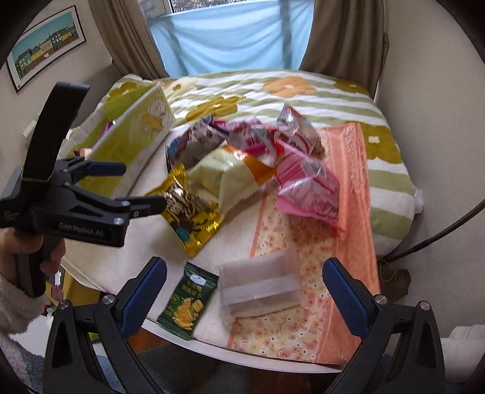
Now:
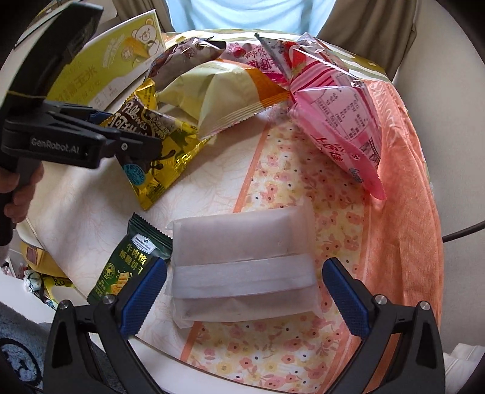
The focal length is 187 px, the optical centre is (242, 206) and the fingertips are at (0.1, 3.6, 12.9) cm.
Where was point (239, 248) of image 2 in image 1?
[256, 275]
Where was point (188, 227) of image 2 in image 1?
[227, 268]
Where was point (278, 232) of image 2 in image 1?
[276, 264]
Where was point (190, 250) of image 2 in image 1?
[230, 279]
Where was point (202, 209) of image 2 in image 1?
[231, 255]
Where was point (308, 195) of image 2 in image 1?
[294, 239]
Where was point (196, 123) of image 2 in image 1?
[217, 199]
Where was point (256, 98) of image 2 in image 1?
[253, 181]
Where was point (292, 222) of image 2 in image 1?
[283, 258]
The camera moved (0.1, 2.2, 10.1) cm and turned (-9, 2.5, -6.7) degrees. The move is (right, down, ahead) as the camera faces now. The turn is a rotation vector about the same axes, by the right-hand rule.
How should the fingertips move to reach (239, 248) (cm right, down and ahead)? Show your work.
Same point in image 1: (256, 275)
Lens distortion: small
Corrected for the turn = (256, 275) rotated by (9, -2.5, 6.7) degrees = (241, 244)
Disparity in y = 244 − 248 = -4 px, too small to triangulate
Depth by eye ≈ 10.8 cm
Right of the camera = (x − centre x) × depth ÷ focal length = (239 − 242) × 10.8 ÷ 187 = -0.2 cm
Down from the camera = (y − centre y) × depth ÷ focal length = (248 − 206) × 10.8 ÷ 187 = 2.4 cm
Offset = (right, down, depth) − fingertips = (-0.2, 2.4, 10.8) − (0.1, 3.6, 12.9) = (-0.3, -1.2, -2.1) cm
Is that point where the fingertips would close? maybe
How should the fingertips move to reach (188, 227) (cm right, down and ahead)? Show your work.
Same point in image 1: (227, 268)
Lens distortion: small
Corrected for the turn = (227, 268) rotated by (9, -2.5, 6.7) degrees = (214, 235)
Disparity in x = 214 − 188 = 26 px
Pixels from centre = 214 − 242 = -28 px
Depth = (focal length × move right − pixels from centre × move ahead) ÷ disparity = (187 × 0.1 − (-28) × 10.1) ÷ 26 = (18.7 − (-282.8)) ÷ 26 = 301.5 ÷ 26 = 11.6 cm
Right of the camera ≈ -3.5 cm
Down from the camera ≈ 1.4 cm
Offset = (right, down, depth) − fingertips = (-3.5, 1.4, 11.6) − (0.1, 3.6, 12.9) = (-3.6, -2.2, -1.3) cm
Is that point where the fingertips would close? no
